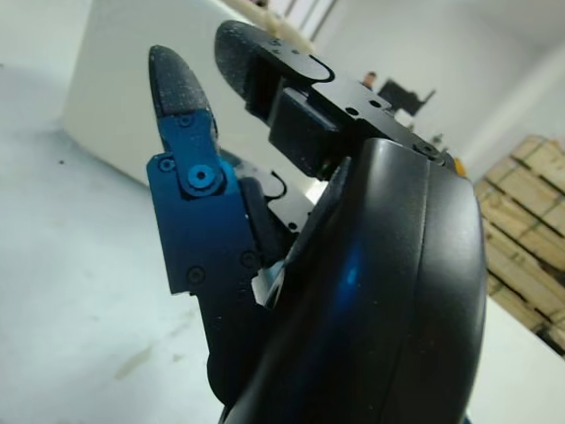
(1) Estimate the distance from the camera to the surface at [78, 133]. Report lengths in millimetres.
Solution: 261 millimetres
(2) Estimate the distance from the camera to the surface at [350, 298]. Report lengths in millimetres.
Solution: 53 millimetres
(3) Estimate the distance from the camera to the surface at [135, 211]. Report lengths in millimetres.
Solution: 254 millimetres
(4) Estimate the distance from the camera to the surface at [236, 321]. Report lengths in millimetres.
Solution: 69 millimetres
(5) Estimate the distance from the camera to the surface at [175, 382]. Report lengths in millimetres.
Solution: 173 millimetres
